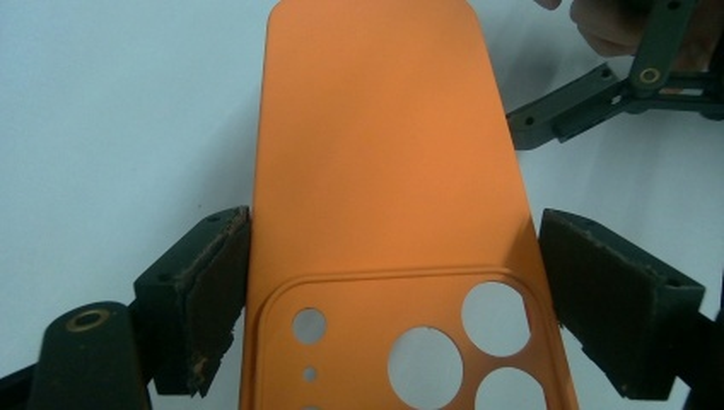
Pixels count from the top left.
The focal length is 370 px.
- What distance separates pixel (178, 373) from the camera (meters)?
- Roughly 0.065 m
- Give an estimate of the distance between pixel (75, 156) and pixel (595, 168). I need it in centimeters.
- Roughly 28.8 cm
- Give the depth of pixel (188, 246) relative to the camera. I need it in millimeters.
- Roughly 74 mm
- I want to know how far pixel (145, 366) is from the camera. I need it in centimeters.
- Roughly 6.5 cm
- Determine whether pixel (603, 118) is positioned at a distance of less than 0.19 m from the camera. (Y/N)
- Y
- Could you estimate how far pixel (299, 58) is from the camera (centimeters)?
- Roughly 11.7 cm
